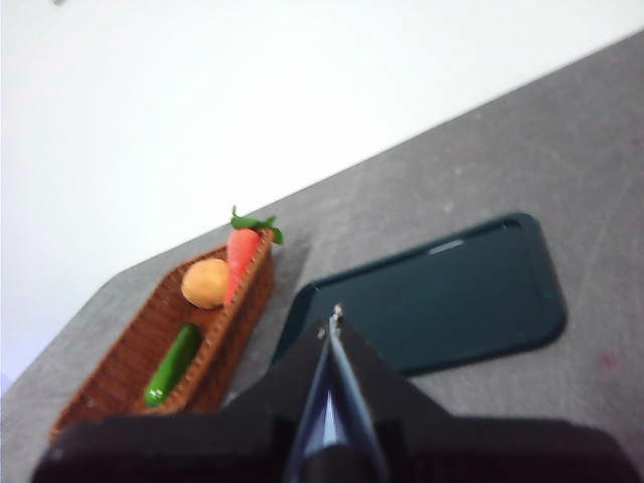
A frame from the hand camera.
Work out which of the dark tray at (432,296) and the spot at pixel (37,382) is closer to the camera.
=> the dark tray at (432,296)
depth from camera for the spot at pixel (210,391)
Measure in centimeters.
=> approx. 42.9cm
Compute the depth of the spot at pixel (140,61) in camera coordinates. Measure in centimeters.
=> approx. 76.5cm
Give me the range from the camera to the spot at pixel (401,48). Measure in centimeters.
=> approx. 68.4cm
